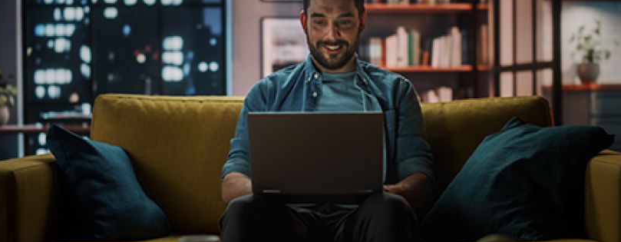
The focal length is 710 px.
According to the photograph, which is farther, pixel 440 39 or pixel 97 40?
pixel 97 40

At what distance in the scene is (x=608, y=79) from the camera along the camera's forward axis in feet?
18.6

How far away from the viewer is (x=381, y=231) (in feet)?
4.92

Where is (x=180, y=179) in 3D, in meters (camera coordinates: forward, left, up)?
(2.30, 0.42, -0.19)

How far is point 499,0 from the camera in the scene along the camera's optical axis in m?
5.08

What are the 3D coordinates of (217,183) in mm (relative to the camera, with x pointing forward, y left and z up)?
(2286, 297, -201)

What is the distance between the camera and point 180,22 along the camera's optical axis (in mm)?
32178

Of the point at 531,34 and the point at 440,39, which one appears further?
the point at 440,39

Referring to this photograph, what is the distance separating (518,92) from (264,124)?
3628 mm

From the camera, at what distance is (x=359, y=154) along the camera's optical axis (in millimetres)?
1535

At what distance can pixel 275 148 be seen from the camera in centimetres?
153

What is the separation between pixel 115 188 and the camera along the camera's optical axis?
2082mm

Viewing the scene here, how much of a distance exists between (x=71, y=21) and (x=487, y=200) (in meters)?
6.91

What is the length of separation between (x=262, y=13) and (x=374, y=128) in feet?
15.4

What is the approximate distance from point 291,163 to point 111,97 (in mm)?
1109

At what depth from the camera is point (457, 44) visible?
18.2ft

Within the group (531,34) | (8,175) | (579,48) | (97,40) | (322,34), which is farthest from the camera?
(97,40)

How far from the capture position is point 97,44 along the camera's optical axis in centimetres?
2757

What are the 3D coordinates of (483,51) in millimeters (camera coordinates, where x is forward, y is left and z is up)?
(5414, -1318, 525)

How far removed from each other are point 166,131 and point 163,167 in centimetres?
12

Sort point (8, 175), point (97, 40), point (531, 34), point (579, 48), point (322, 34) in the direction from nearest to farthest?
point (8, 175) → point (322, 34) → point (531, 34) → point (579, 48) → point (97, 40)

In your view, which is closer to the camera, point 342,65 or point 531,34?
point 342,65

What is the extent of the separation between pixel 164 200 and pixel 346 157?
37.4 inches
